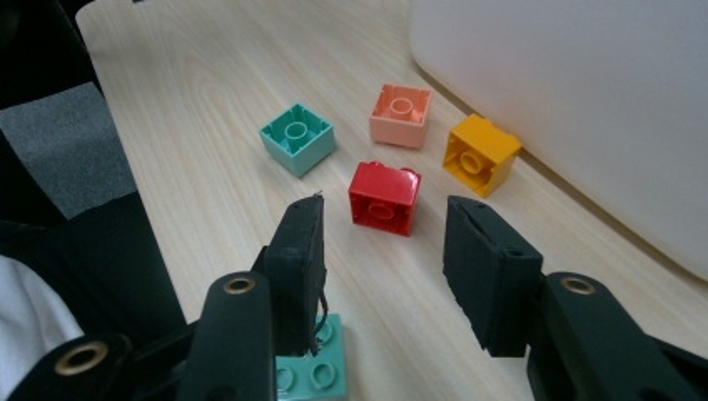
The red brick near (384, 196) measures 3.2 cm across.
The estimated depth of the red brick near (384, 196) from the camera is 17.0 cm.
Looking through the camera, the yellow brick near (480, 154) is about 18.9 cm away.
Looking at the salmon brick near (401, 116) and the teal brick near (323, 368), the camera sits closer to the teal brick.
